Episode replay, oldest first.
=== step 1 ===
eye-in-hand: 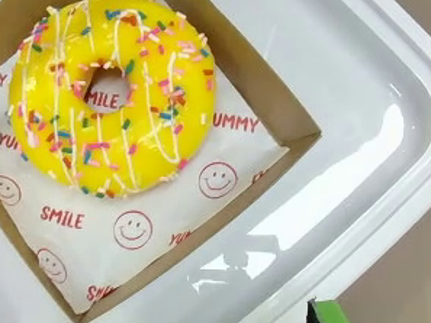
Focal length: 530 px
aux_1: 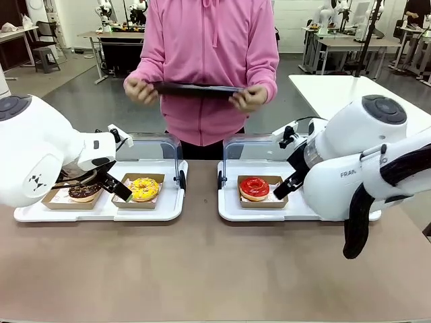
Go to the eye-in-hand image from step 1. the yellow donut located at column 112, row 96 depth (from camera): 24 centimeters
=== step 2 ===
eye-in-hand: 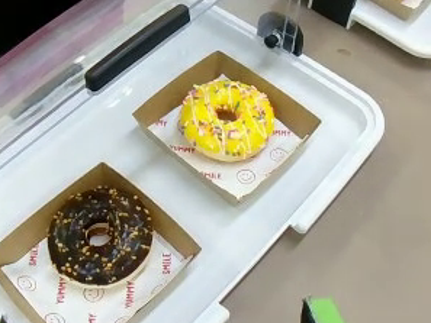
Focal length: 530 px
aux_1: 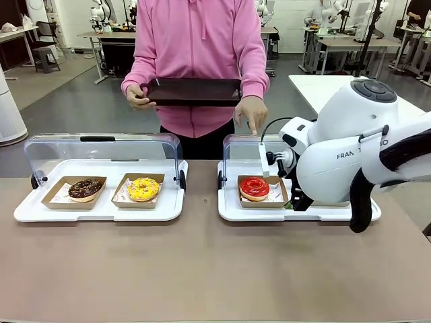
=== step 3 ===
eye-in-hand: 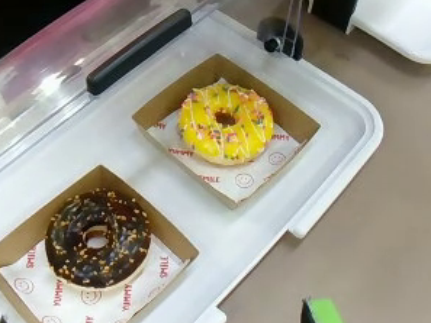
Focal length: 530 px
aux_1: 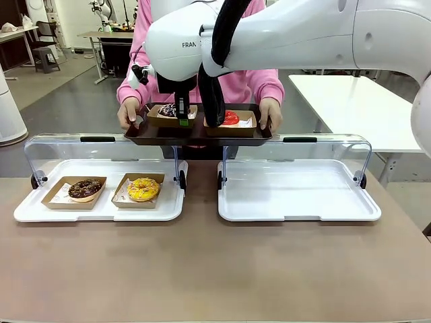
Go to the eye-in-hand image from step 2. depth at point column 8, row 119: 31 centimeters
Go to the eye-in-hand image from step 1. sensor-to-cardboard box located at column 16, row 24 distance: 24 centimeters
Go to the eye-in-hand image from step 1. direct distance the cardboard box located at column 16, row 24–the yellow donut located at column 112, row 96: 6 centimeters
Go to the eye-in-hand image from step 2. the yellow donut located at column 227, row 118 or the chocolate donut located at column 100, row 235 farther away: the yellow donut
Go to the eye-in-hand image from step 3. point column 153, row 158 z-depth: 52 centimeters
